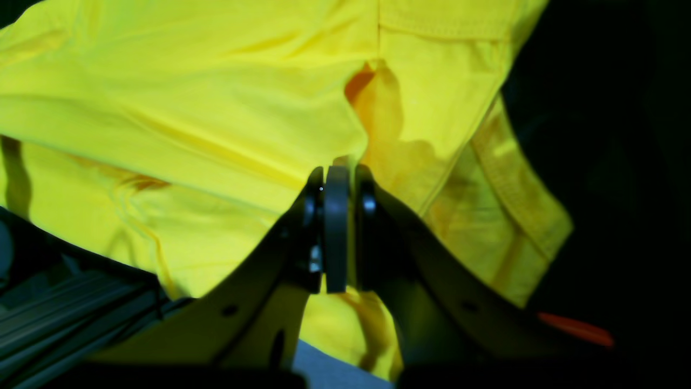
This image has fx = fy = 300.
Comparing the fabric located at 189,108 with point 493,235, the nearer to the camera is point 493,235.
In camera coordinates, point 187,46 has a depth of 17 cm.
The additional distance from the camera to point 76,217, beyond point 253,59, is 10 cm.
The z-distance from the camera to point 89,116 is 22 cm.
